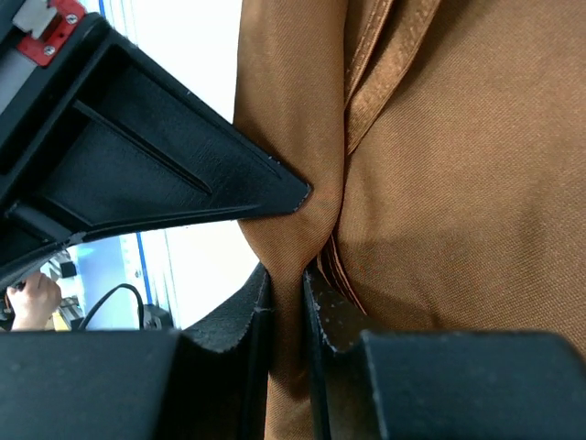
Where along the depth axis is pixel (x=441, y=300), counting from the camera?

Roughly 11.0 cm.

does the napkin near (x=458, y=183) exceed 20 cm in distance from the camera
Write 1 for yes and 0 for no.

0

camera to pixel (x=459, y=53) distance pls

9.9 cm from the camera.

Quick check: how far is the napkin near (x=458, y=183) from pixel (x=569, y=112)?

Looks like 3.0 cm.

